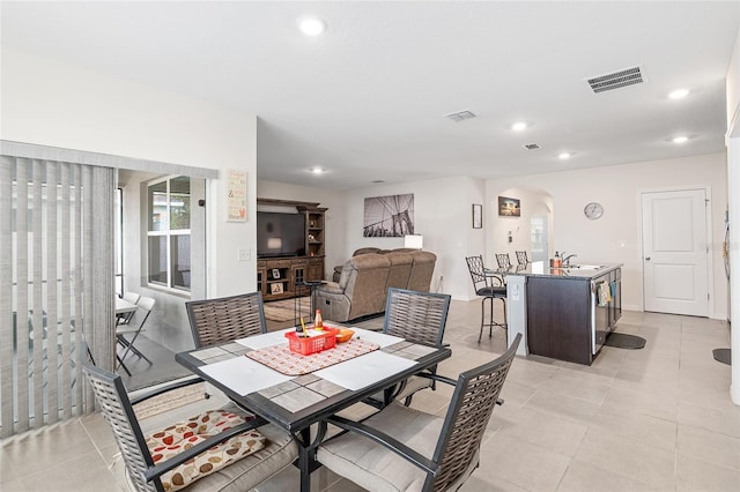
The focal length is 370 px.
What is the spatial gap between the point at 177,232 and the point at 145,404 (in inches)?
61.6

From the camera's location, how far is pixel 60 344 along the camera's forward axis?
2682 mm

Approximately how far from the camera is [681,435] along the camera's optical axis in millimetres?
2424

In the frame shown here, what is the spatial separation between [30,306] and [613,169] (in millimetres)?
7922

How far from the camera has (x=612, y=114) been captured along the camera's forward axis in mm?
3887

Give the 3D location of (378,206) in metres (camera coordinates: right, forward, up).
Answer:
(0.21, 9.08, 0.98)

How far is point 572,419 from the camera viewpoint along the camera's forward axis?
2660 millimetres

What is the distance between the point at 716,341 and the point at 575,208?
3090 mm

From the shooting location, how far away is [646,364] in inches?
148

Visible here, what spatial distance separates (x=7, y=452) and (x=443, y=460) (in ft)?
9.03

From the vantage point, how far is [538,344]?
404 cm

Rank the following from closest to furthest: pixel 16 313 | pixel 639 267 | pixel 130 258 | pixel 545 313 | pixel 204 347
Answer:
1. pixel 204 347
2. pixel 16 313
3. pixel 130 258
4. pixel 545 313
5. pixel 639 267

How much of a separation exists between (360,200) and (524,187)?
12.9 ft

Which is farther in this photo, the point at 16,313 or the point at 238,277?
the point at 238,277

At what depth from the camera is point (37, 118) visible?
2.55m

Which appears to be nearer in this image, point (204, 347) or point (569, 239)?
point (204, 347)

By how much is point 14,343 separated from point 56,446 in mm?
748

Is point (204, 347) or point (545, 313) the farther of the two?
point (545, 313)

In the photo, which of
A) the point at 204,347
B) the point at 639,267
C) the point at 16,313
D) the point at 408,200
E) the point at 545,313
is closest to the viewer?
the point at 204,347

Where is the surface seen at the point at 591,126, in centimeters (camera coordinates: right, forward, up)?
(254, 425, 138)

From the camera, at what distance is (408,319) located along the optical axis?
2.49m

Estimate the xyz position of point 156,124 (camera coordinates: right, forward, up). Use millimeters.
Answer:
(-1810, 3141, 1035)

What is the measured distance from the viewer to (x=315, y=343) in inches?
73.2
